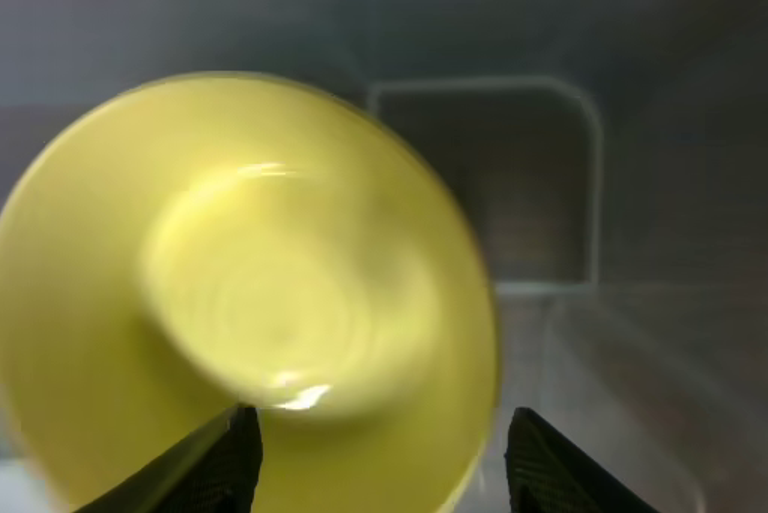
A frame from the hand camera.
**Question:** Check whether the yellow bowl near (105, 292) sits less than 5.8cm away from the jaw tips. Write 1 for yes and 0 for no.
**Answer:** 0

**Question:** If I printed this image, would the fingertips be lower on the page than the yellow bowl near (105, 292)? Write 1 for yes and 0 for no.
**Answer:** 1

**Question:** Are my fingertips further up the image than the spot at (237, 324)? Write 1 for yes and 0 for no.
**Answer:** 0

